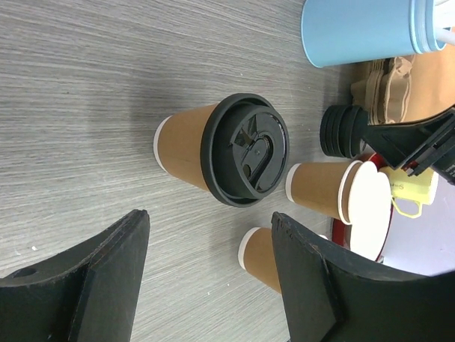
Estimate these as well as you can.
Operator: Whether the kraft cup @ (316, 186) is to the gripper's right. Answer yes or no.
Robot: Yes.
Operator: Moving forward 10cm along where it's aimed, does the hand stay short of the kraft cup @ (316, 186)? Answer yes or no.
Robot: Yes.
